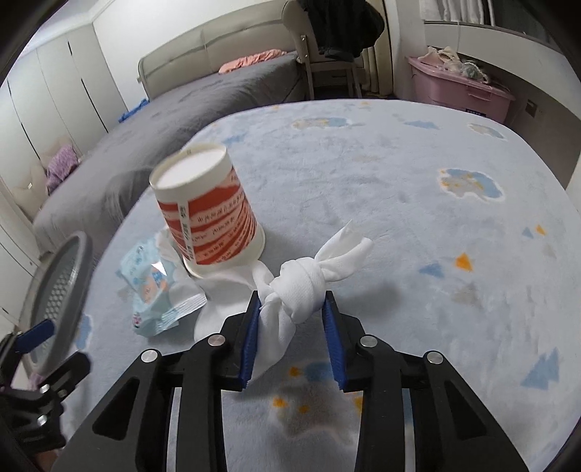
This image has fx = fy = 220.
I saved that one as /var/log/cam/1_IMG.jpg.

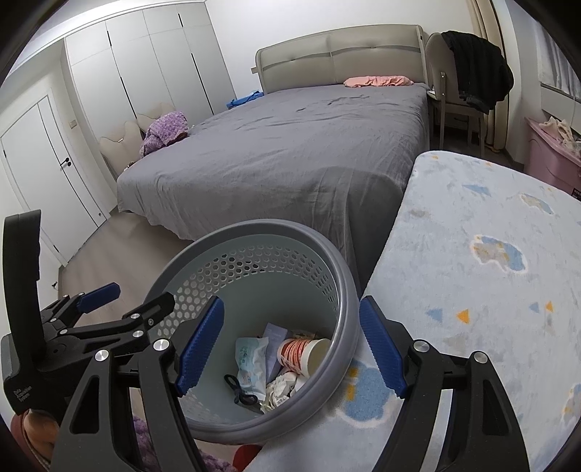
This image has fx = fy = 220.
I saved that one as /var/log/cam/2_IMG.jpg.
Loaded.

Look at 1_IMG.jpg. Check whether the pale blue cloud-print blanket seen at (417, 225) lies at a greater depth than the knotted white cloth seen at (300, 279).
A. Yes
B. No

A

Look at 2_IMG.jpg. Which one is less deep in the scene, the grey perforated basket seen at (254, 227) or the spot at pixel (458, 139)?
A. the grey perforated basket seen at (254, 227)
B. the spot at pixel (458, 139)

A

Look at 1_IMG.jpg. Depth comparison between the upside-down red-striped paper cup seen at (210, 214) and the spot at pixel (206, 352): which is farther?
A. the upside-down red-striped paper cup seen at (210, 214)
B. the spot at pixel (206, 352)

A

